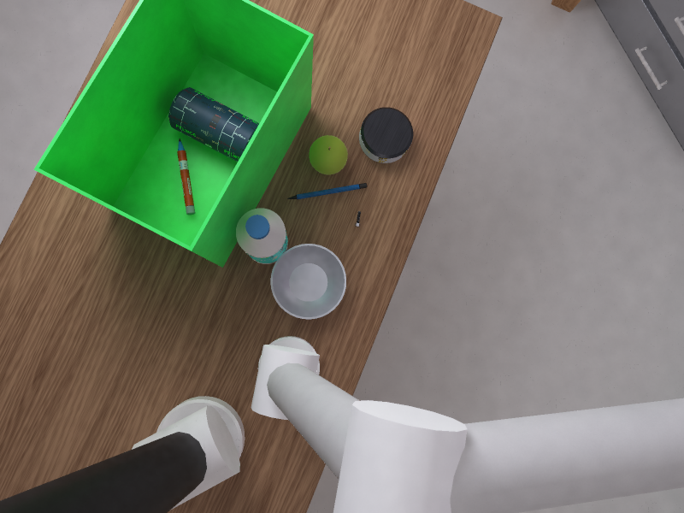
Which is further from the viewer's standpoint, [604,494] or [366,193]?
[366,193]

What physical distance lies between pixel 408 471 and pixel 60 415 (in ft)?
2.198

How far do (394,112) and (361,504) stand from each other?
0.643m

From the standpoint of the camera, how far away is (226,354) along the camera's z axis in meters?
0.768

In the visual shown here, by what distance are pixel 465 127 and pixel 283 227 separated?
107.2 centimetres

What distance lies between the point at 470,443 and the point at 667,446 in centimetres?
12.3

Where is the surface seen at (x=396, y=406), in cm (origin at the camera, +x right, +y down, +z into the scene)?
(3.6, 9.8, 32.5)

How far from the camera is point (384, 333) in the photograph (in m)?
1.480

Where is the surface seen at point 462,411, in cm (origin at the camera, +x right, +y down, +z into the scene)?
(36.0, 46.1, 147.3)

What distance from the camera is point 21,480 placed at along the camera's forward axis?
2.385ft

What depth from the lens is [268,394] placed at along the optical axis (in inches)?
22.65

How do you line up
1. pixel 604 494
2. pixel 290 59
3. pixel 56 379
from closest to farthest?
pixel 604 494
pixel 290 59
pixel 56 379

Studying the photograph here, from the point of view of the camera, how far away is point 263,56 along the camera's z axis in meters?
0.715

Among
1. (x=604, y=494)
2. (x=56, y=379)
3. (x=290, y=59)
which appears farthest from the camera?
(x=56, y=379)

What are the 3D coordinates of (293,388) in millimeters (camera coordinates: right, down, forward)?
(-47, 127, 478)

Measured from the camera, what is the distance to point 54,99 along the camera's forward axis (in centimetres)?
148.1

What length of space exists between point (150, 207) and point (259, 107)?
23.8 centimetres

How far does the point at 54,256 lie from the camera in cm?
76.5

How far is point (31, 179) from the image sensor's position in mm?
1450

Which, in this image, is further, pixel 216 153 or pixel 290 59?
pixel 216 153

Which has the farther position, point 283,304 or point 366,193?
point 366,193

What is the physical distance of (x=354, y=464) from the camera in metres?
0.281

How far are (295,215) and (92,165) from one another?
0.297 meters
